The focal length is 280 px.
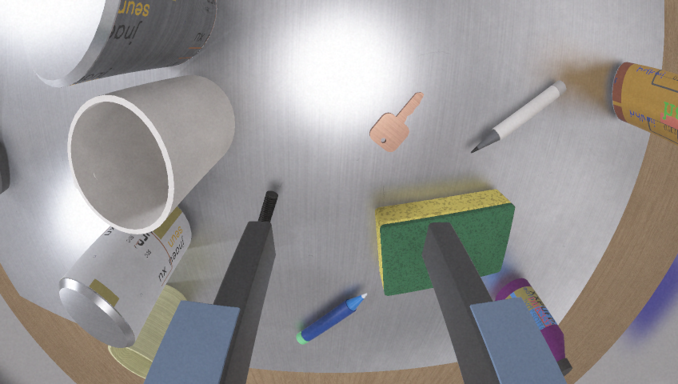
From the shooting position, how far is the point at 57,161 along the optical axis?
0.19 m

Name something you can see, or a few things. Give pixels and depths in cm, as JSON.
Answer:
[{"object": "can", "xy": [123, 279], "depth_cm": 13.4}, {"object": "cup", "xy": [149, 334], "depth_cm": 20.1}, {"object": "mug", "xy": [133, 156], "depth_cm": 15.9}, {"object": "marker", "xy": [523, 114], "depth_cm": 18.4}, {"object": "key", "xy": [394, 126], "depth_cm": 19.5}, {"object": "sponge", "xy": [468, 218], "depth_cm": 19.9}]

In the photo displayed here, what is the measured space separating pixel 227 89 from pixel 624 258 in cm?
282.4

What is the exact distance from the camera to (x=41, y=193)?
0.21 metres

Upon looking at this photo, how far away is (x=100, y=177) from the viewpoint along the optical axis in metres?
0.12

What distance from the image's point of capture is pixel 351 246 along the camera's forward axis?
0.24m

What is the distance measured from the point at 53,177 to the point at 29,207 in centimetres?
10.9

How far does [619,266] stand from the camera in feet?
4.85

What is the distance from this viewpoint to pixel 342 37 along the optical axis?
0.17 metres

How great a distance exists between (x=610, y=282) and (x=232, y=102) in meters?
2.95

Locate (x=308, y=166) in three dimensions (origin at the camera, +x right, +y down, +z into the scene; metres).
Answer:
(-0.023, -0.019, 0.210)

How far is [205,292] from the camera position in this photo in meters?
0.27

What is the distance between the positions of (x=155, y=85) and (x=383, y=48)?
0.14 m

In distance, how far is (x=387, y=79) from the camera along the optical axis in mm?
183

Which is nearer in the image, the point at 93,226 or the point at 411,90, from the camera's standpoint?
the point at 411,90

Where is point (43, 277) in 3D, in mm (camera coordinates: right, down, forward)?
(-503, 145, 273)

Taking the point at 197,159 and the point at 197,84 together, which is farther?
the point at 197,84

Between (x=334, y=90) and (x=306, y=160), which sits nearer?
(x=334, y=90)
